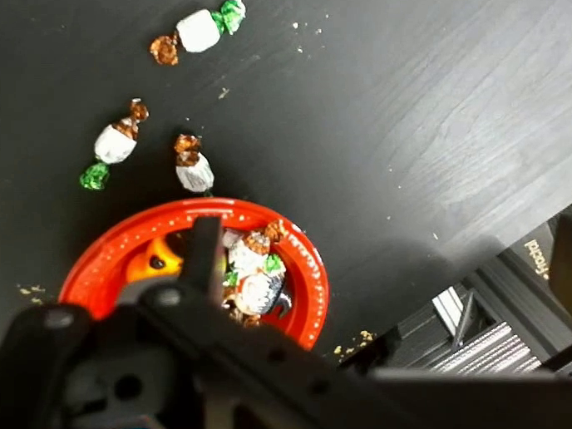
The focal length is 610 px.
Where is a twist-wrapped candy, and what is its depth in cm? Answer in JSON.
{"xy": [117, 140], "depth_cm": 37.3}
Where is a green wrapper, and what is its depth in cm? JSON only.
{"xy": [95, 176], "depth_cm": 38.7}
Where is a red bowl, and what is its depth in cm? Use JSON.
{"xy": [91, 290], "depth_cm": 37.0}
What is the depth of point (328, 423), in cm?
7.7
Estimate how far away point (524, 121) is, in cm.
45.7
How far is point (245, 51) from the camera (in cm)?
38.3
